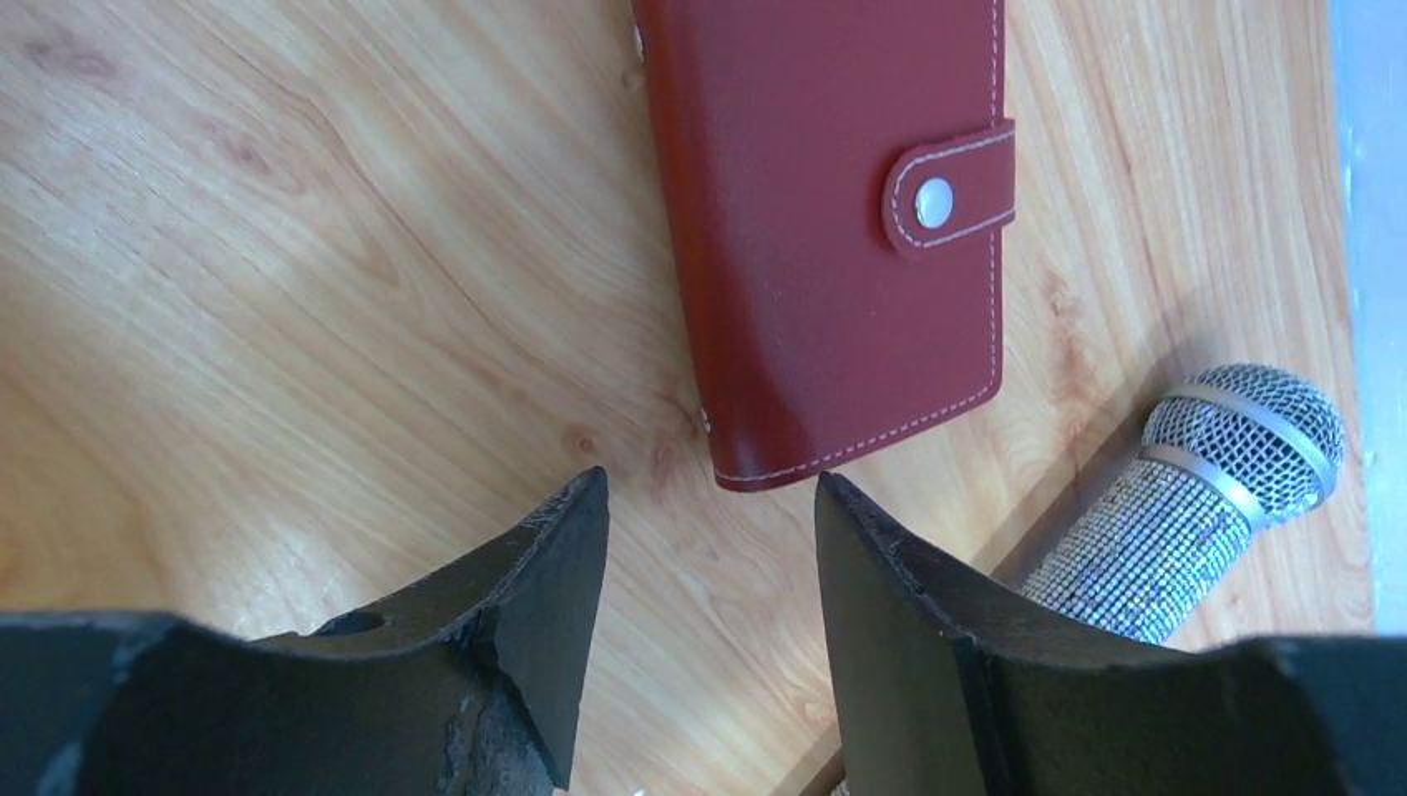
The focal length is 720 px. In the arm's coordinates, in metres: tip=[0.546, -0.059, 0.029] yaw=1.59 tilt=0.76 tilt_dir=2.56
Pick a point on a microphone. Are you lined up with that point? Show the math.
Microphone: pixel (1238, 463)
Where the gripper would land if lowered straight down: (680, 466)
Gap right in the image ≈ 0.156 m
Gap up in the image ≈ -0.012 m
Image right, in the arm's axes = (cos(yaw), sin(yaw)) = (cos(1.59), sin(1.59)) = (-0.019, 1.000)
Image up, in the arm's axes = (-sin(yaw), cos(yaw)) = (-1.000, -0.019)
Move = gap right * image right + gap up * image up = 0.156 * (-0.019, 1.000) + (-0.012) * (-1.000, -0.019) = (0.009, 0.156) m
Goal = tip + move = (0.546, -0.059) + (0.009, 0.156) = (0.555, 0.097) m
Length of the move = sqrt(0.009^2 + 0.156^2) = 0.156 m
Lined up (within 0.02 m)? 0.156 >= 0.02, so no
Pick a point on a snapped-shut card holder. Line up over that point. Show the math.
Snapped-shut card holder: pixel (837, 136)
Where the gripper would land if lowered straight down: (680, 466)
Gap right in the image ≈ 0.018 m
Gap up in the image ≈ 0.070 m
Image right, in the arm's axes = (cos(yaw), sin(yaw)) = (cos(1.59), sin(1.59)) = (-0.019, 1.000)
Image up, in the arm's axes = (-sin(yaw), cos(yaw)) = (-1.000, -0.019)
Move = gap right * image right + gap up * image up = 0.018 * (-0.019, 1.000) + 0.070 * (-1.000, -0.019) = (-0.070, 0.017) m
Goal = tip + move = (0.546, -0.059) + (-0.070, 0.017) = (0.476, -0.042) m
Length of the move = sqrt((-0.070)^2 + 0.017^2) = 0.072 m
Lined up before the move (within 0.02 m)? 0.072 >= 0.02, so no
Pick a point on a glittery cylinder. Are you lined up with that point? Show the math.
Glittery cylinder: pixel (1145, 554)
Where the gripper would land if lowered straight down: (680, 466)
Gap right in the image ≈ 0.130 m
Gap up in the image ≈ -0.038 m
Image right, in the arm's axes = (cos(yaw), sin(yaw)) = (cos(1.59), sin(1.59)) = (-0.019, 1.000)
Image up, in the arm's axes = (-sin(yaw), cos(yaw)) = (-1.000, -0.019)
Move = gap right * image right + gap up * image up = 0.130 * (-0.019, 1.000) + (-0.038) * (-1.000, -0.019) = (0.036, 0.131) m
Goal = tip + move = (0.546, -0.059) + (0.036, 0.131) = (0.582, 0.072) m
Length of the move = sqrt(0.036^2 + 0.131^2) = 0.136 m
Lined up (within 0.02 m)? 0.136 >= 0.02, so no
